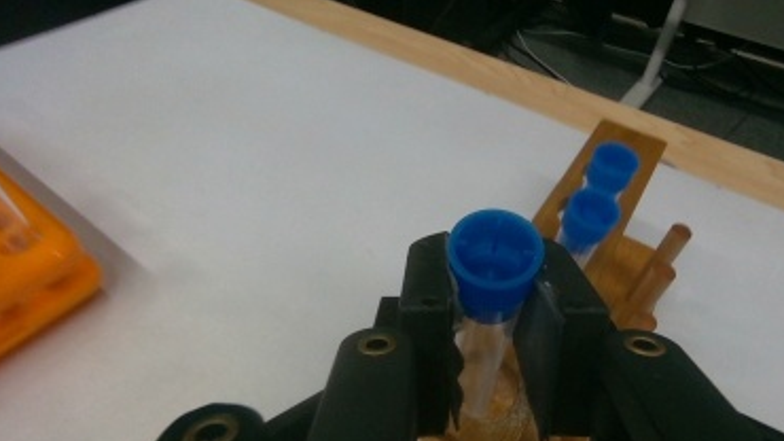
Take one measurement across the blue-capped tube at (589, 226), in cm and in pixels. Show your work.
Actual span ≈ 1.4 cm
Edges: (567, 210), (602, 236)
Apparent span = √((602 - 567)² + (236 - 210)²) = 44 px
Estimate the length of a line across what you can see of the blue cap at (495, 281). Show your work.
Actual span ≈ 2.3 cm
Edges: (495, 210), (495, 321)
Apparent span = 321 - 210 = 111 px
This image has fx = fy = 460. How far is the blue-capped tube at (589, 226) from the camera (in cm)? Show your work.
Depth = focal length · actual span / apparent span = 460 · 1.4 / 44 = 14.6 cm
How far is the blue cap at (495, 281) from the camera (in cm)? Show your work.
Depth = focal length · actual span / apparent span = 460 · 2.3 / 111 = 9.5 cm
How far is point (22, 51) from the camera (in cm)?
42.6
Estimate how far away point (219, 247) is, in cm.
28.5
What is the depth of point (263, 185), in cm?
32.2
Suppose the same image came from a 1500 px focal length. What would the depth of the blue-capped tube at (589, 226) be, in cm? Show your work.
Depth = focal length · actual span / apparent span = 1500 · 1.4 / 44 = 47.7 cm
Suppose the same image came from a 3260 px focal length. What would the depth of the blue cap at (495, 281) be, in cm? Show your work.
Depth = focal length · actual span / apparent span = 3260 · 2.3 / 111 = 67.5 cm
